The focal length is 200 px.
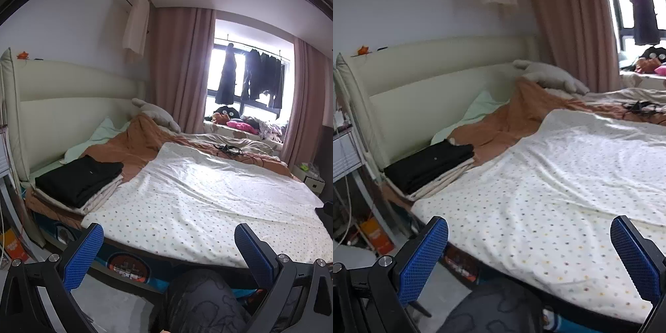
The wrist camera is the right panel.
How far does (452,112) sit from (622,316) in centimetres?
132.8

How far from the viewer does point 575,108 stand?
1017 mm

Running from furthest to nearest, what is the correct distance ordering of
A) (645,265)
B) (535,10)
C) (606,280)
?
(535,10), (606,280), (645,265)

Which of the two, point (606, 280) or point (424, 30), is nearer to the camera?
point (606, 280)

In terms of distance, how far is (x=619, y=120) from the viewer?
0.830 meters

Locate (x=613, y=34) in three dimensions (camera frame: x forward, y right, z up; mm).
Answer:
(1266, 932, 1136)

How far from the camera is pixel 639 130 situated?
72.0 cm

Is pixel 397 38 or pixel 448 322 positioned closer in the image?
pixel 448 322

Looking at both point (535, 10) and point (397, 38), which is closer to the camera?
point (397, 38)

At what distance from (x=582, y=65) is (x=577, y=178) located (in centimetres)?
148.0

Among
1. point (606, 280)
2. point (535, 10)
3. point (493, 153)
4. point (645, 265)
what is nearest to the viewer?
point (645, 265)

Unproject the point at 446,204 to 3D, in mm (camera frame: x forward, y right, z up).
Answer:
(572, -155, -110)

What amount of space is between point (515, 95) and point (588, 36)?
38.34 inches

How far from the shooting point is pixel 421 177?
664 millimetres

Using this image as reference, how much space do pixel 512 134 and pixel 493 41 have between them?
1054 mm

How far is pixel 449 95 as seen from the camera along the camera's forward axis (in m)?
1.277

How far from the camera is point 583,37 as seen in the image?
56.11 inches

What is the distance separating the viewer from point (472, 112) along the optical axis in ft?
4.257

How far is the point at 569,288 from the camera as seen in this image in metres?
0.293

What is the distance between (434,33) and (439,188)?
4.027 ft

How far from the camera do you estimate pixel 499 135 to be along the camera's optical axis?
98.2cm

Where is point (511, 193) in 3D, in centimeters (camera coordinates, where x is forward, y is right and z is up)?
(55.5, 3.3, -7.2)

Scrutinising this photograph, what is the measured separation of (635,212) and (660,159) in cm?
31.4
